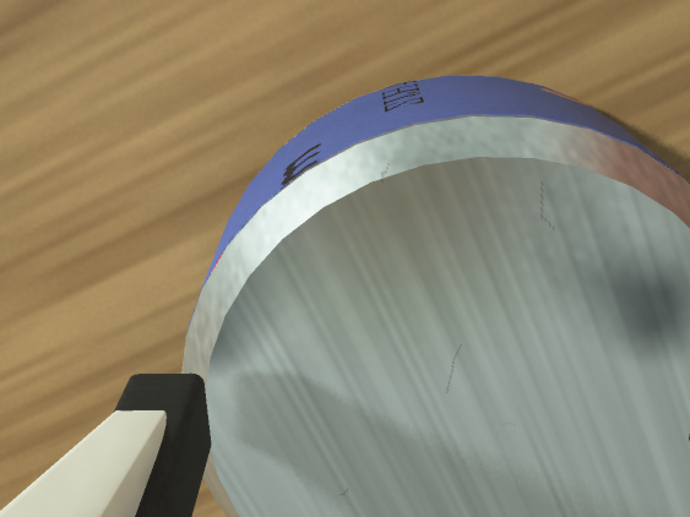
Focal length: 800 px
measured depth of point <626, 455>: 115 mm
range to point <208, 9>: 124 mm
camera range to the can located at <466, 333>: 107 mm
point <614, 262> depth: 103 mm
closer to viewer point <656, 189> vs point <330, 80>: point <656, 189>
